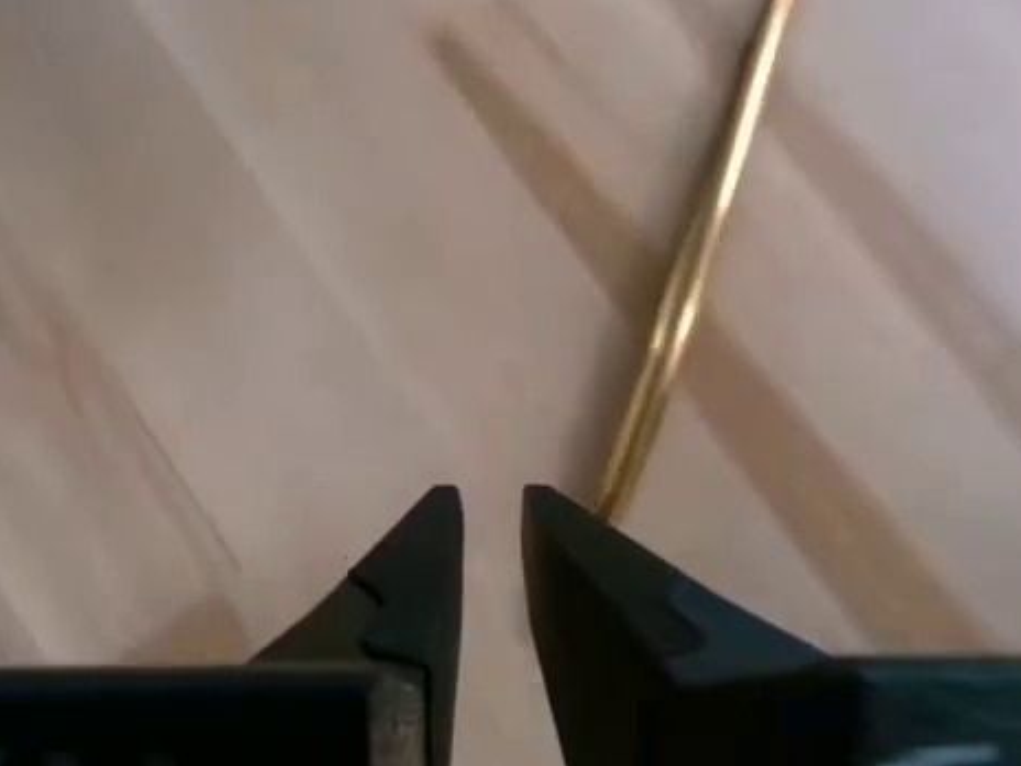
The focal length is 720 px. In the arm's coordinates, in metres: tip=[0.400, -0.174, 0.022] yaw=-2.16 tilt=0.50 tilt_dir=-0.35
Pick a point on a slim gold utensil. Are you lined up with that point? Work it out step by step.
Slim gold utensil: at (678, 304)
Where the gripper would land: (504, 506)
Offset right in the picture ≈ 0.034 m
Offset up in the picture ≈ 0.039 m
Picture right, in the arm's axes = (cos(yaw), sin(yaw)) = (cos(-2.16), sin(-2.16)) = (-0.556, -0.831)
Picture up, in the arm's axes = (-sin(yaw), cos(yaw)) = (0.831, -0.556)
Move = offset right * picture right + offset up * picture up = 0.034 * (-0.556, -0.831) + 0.039 * (0.831, -0.556) = (0.014, -0.050) m
Goal = tip + move = (0.400, -0.174) + (0.014, -0.050) = (0.414, -0.224) m
Distance to move = sqrt(0.014^2 + (-0.050)^2) = 0.052 m
Lined up (within 0.02 m)? 0.052 >= 0.02, so no
